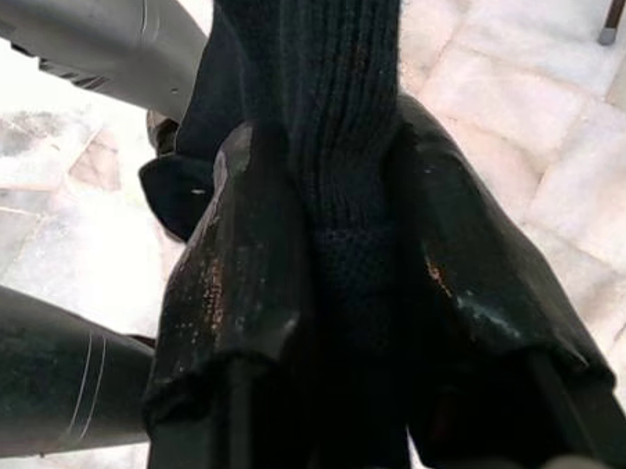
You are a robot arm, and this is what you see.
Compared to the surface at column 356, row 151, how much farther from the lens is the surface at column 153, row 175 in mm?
about 151 millimetres

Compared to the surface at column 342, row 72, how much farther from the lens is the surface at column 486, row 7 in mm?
about 912 millimetres

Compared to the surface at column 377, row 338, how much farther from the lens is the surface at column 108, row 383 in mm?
about 266 millimetres

